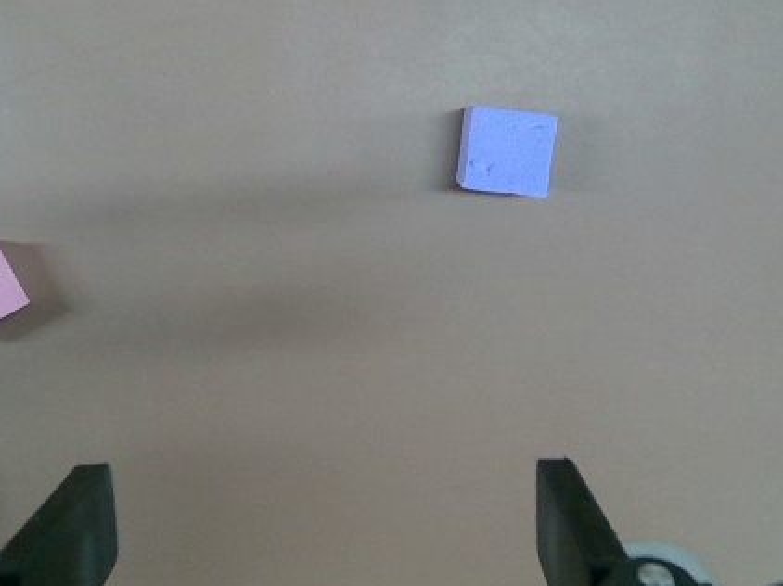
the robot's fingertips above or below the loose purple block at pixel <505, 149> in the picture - below
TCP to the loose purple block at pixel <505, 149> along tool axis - 34.7 centimetres
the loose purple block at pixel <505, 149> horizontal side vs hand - right
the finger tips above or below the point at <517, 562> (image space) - above
